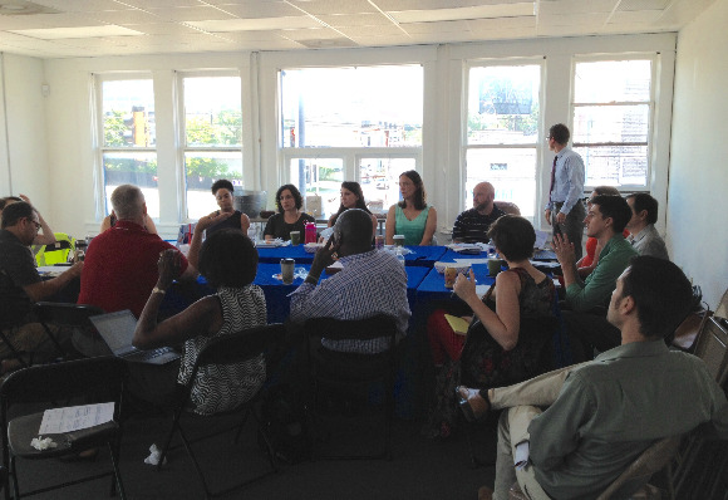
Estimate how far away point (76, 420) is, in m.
2.488
